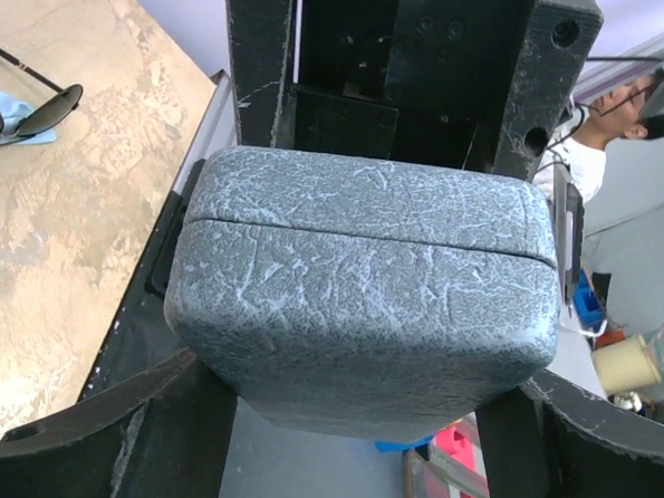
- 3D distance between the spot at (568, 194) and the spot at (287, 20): 60.1 cm
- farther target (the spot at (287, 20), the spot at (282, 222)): The spot at (287, 20)
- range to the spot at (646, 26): 61.4 cm
